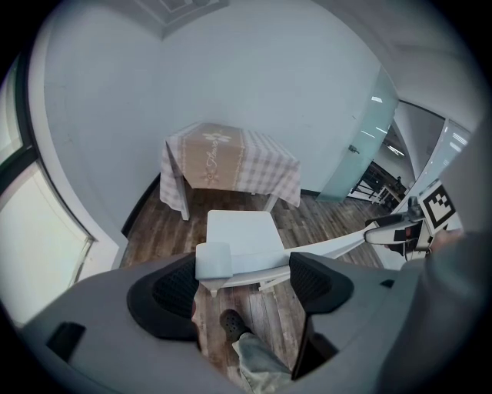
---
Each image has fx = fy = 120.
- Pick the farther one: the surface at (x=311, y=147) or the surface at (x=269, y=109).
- the surface at (x=311, y=147)
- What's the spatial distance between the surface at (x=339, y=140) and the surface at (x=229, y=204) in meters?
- 1.70 m
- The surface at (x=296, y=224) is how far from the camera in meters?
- 1.31 m
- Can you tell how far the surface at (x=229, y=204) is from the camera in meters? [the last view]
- 1.29 m
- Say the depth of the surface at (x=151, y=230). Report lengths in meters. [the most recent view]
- 0.81 m
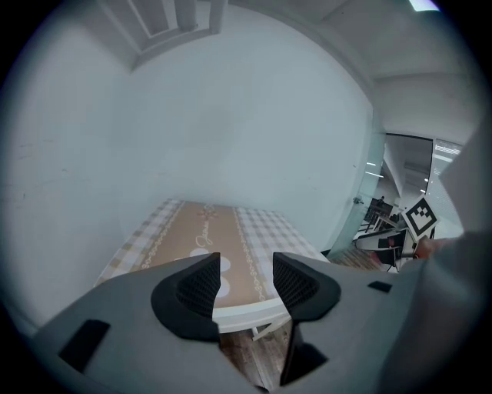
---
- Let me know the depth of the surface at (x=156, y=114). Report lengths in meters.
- 0.50 m
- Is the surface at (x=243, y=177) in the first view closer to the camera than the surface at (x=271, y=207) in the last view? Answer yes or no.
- yes
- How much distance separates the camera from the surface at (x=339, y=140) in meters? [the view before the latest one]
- 1.26 m
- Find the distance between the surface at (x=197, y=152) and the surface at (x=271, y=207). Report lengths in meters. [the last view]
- 0.68 m
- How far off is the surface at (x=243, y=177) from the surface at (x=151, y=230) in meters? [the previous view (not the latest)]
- 0.92 m
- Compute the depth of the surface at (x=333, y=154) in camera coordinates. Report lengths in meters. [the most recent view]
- 0.96 m
